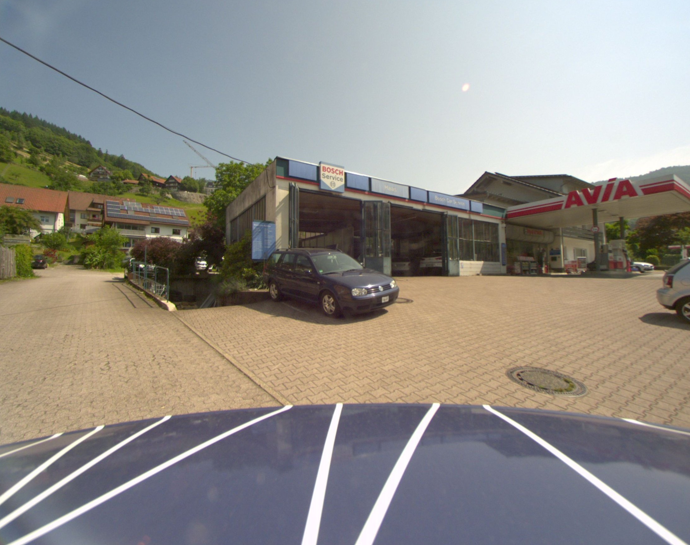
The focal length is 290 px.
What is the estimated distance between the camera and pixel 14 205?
48.7 metres

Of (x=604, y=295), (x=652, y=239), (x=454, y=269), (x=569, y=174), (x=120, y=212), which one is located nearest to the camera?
(x=604, y=295)

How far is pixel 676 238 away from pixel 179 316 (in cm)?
5399

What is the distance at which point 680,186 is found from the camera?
14533mm

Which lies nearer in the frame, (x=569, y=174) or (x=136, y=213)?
(x=569, y=174)

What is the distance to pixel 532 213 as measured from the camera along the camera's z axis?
62.4ft

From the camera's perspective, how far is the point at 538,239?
23239 millimetres

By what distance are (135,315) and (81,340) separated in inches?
86.7

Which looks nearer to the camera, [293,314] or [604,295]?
[293,314]

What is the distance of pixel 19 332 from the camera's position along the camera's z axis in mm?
5772

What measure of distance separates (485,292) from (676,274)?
4.92 m

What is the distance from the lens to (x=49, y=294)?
10.6 metres

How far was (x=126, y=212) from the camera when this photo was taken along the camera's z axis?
186ft

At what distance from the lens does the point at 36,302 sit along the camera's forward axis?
898 centimetres

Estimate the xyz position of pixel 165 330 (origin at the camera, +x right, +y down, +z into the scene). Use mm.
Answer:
(-3814, 1216, 6055)

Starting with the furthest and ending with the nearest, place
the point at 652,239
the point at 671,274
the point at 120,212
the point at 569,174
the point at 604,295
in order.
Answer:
the point at 120,212
the point at 652,239
the point at 569,174
the point at 604,295
the point at 671,274

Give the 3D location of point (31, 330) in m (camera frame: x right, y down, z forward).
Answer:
(-6.56, 1.21, 5.90)

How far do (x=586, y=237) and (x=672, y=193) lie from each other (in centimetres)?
1890

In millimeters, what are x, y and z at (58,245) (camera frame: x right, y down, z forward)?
(-43266, -4124, 42226)

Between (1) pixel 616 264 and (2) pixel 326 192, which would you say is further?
(1) pixel 616 264

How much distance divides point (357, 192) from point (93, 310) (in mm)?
10496

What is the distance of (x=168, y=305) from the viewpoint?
803 cm

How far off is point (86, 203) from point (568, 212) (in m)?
100
